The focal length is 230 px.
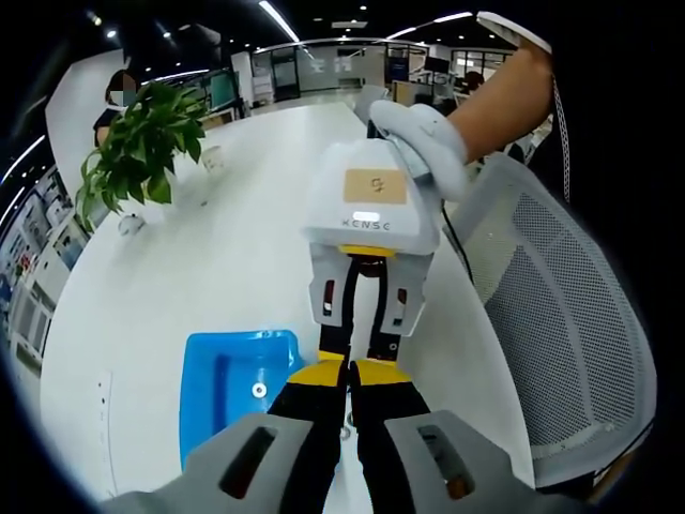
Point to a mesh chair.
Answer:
(557, 322)

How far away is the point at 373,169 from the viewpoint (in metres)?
0.089

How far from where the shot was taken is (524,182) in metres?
0.224

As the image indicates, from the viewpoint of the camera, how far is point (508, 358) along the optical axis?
234 mm

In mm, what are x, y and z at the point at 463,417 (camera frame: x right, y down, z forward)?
(118, 161, 165)

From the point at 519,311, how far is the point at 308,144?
0.709 m

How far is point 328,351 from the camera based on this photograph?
16.3 cm

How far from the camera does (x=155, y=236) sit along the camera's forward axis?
0.388 m

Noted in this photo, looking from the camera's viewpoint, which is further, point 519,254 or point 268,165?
point 268,165

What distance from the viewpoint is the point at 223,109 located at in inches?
45.54

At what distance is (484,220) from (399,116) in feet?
0.932

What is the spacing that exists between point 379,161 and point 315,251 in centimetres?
8.6

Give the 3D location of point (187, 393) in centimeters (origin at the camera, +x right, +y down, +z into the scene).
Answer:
(-15.1, 12.8, 14.5)

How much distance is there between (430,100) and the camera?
383.3cm

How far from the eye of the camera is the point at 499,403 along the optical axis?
166mm

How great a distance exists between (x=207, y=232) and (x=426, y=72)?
18.431ft

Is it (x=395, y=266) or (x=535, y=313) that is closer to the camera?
(x=395, y=266)

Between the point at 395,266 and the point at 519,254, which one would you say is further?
the point at 519,254
